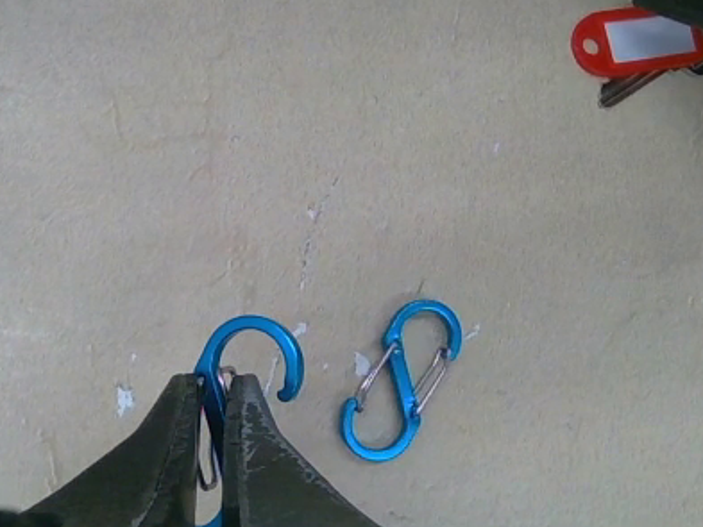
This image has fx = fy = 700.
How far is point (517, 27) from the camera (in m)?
0.225
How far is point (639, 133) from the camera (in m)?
0.228
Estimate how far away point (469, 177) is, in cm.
22.0
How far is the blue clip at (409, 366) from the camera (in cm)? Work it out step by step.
True span ≈ 5.2 cm
Edges: (359, 456), (445, 304)
Span in pixels = √((445 − 359)² + (456 − 304)²) = 175 px
Distance from the camera = focal length × true span ÷ span in pixels = 700 × 5.2 ÷ 175 = 20.8 cm
